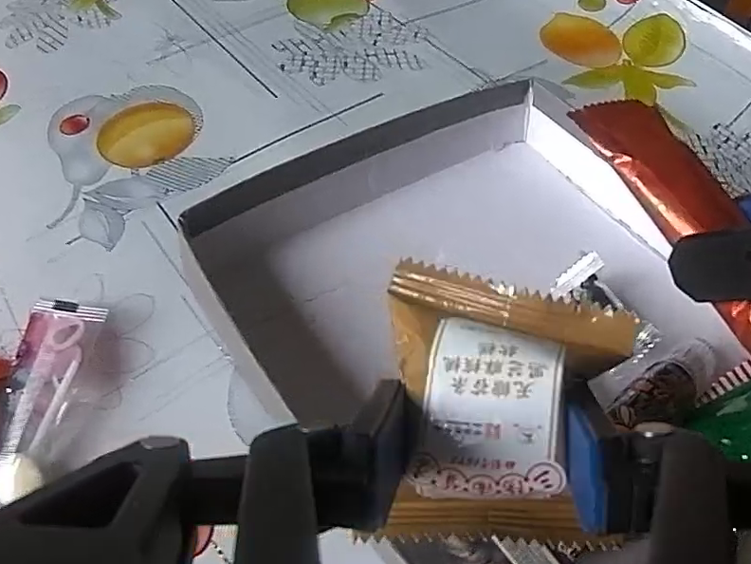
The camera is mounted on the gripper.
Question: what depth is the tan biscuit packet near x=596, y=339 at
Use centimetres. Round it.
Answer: 15 centimetres.

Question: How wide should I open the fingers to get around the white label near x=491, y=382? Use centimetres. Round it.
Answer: 3 centimetres.

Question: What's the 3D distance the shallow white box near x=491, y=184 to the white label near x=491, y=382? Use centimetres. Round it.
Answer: 21 centimetres.

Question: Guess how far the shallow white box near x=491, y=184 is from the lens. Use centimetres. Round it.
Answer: 35 centimetres.

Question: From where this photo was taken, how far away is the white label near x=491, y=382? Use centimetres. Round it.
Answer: 14 centimetres.

